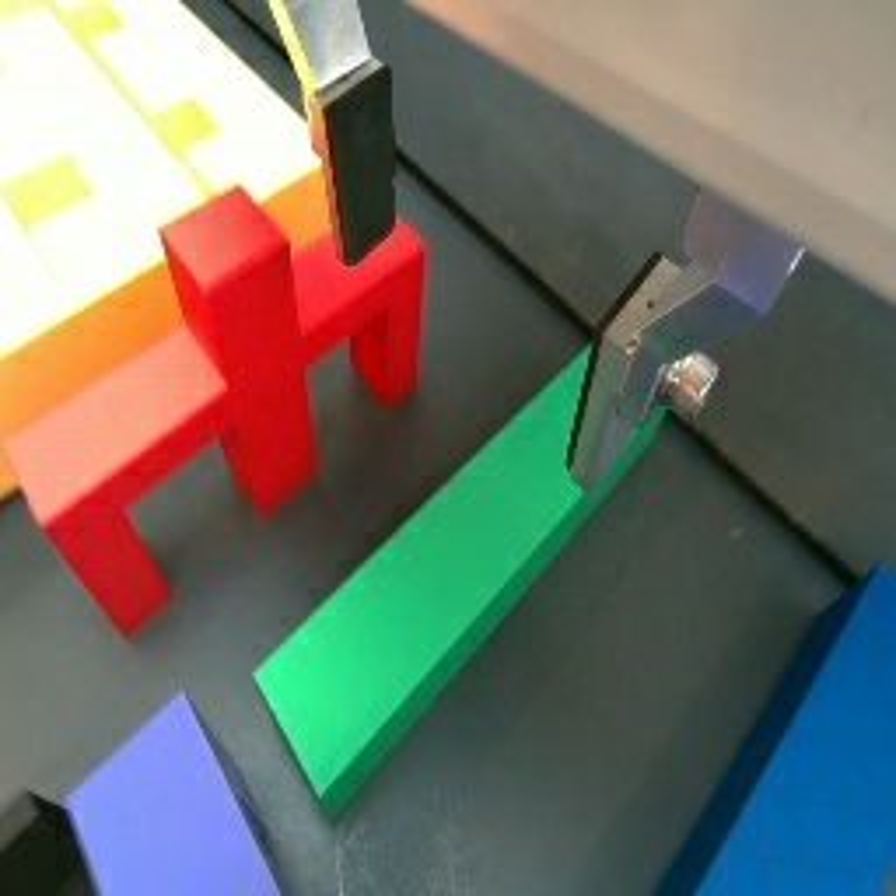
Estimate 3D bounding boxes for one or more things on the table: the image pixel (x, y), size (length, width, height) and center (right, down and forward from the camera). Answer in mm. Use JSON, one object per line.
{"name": "red block", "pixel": [229, 264], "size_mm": [32, 29, 100], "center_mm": [-75, -19, 209]}
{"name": "green rectangular block", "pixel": [386, 642], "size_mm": [169, 41, 37], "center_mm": [11, 34, 219]}

